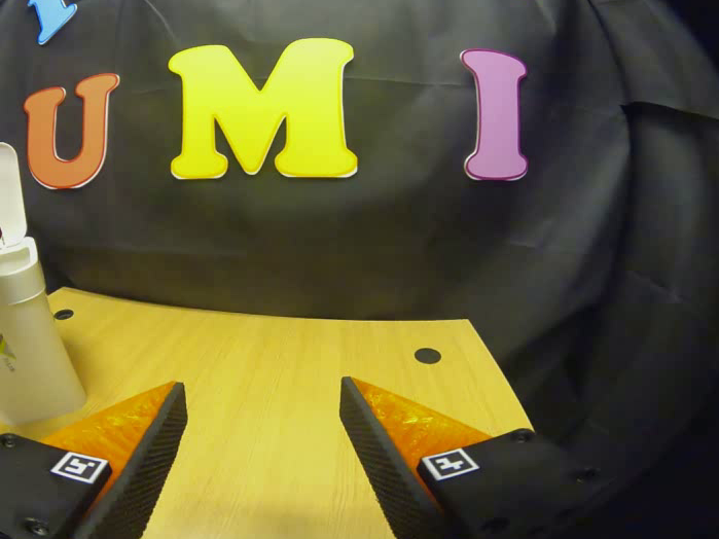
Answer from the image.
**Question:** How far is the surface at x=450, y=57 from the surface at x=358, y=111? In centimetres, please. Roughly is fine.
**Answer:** 24 centimetres.

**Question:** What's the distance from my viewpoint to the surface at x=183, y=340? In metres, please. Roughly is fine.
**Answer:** 0.59 metres.

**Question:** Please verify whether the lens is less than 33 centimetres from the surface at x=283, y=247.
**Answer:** No.

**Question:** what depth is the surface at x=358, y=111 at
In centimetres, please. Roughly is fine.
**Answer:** 53 centimetres.

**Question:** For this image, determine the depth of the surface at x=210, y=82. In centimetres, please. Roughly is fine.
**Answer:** 48 centimetres.

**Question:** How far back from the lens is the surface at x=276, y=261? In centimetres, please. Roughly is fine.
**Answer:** 65 centimetres.

